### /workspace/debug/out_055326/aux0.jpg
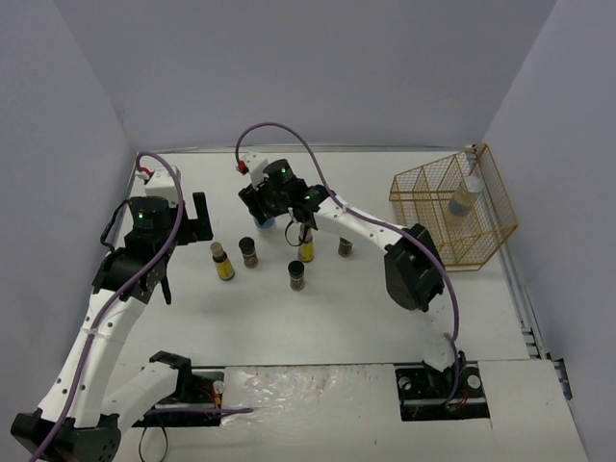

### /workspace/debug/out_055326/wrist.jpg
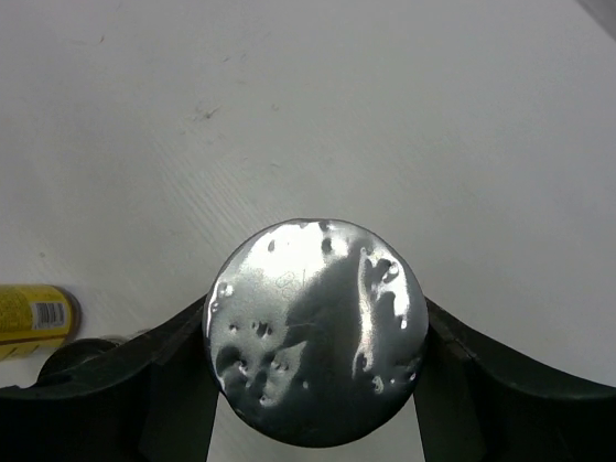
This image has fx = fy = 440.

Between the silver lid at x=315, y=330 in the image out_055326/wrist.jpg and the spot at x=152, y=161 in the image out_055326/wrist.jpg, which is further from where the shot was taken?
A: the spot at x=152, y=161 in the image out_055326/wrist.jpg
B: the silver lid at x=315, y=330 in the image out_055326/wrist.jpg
A
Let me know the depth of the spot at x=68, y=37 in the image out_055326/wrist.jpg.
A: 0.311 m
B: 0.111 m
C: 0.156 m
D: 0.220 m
A
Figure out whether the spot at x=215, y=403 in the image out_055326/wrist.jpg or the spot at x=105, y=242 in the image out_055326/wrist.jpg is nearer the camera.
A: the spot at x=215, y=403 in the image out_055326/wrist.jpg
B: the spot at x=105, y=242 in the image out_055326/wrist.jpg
A
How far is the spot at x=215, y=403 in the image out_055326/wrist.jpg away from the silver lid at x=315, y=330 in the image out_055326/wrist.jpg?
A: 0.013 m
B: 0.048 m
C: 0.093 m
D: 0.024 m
B
